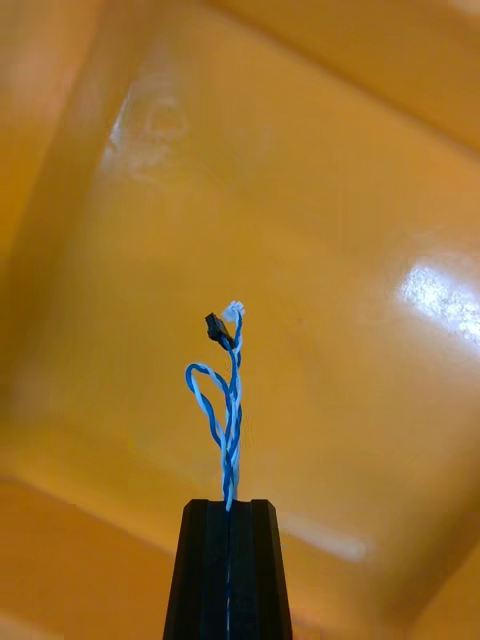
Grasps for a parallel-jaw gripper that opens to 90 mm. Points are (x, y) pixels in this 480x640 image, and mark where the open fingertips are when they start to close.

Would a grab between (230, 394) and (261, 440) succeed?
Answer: Yes

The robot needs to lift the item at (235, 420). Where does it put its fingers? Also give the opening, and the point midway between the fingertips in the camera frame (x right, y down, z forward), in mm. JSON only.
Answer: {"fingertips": [[206, 435], [259, 407]], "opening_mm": 33, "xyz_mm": [1, 53, 207]}

